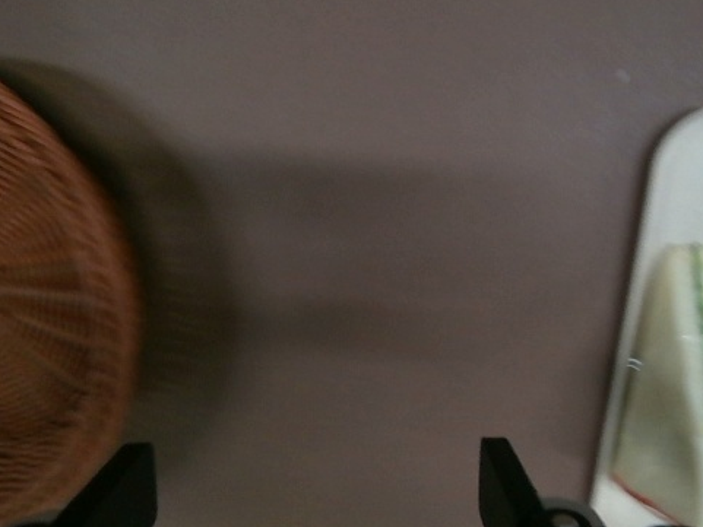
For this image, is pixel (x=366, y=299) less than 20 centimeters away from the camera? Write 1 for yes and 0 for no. 0
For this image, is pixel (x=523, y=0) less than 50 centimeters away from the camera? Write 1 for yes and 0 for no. 1
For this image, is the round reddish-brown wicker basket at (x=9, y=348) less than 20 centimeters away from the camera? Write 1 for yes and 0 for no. 0
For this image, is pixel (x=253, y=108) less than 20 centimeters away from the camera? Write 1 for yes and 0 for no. 0
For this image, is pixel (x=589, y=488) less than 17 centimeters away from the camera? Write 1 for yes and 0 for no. 0
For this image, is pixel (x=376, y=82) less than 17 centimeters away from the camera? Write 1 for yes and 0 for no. 0
